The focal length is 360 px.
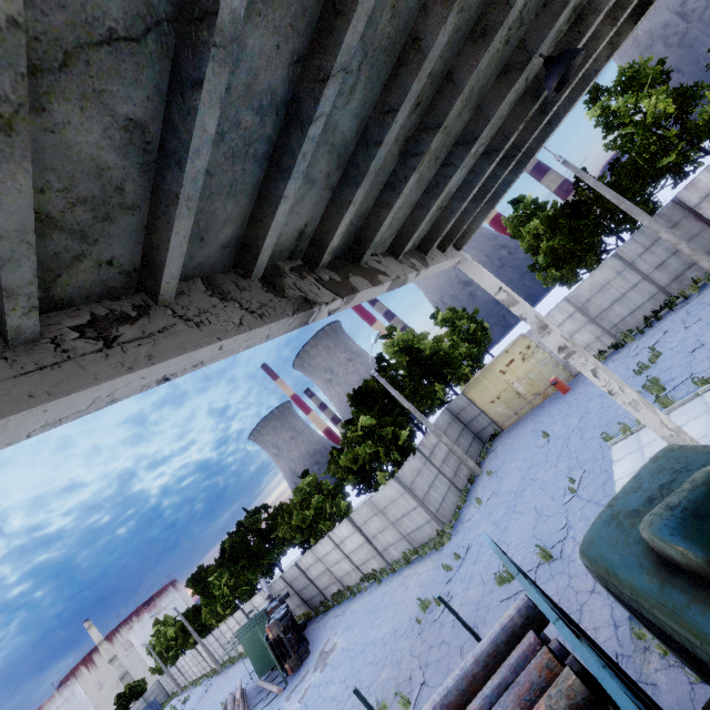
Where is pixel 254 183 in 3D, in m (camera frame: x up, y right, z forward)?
(1.60, -0.94, 3.32)

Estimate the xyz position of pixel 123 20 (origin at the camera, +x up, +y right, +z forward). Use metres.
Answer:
(1.66, -1.15, 1.77)

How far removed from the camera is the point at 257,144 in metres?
3.02

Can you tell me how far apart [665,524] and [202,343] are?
399cm

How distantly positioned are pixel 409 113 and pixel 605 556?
5.21 meters

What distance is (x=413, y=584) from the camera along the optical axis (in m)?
16.8

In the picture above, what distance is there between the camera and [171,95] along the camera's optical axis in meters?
2.15

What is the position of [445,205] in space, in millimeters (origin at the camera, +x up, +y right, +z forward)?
(2929, 1775, 6969)

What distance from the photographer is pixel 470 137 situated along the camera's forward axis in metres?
5.28

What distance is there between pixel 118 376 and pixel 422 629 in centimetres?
1502

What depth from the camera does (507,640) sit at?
3.84m

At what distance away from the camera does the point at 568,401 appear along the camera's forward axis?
1877 cm

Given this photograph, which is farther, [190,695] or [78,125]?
[190,695]

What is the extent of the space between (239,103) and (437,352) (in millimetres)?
27789

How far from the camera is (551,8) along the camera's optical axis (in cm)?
439

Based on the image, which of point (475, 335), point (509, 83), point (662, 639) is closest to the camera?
point (662, 639)

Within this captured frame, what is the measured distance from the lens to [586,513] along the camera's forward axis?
34.9ft

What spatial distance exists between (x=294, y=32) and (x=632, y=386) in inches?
667

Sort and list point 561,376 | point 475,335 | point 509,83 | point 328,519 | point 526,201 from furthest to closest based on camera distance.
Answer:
point 475,335 → point 526,201 → point 328,519 → point 561,376 → point 509,83

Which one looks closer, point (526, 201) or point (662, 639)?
point (662, 639)

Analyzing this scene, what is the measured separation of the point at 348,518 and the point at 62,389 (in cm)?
2257

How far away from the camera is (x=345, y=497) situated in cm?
3195
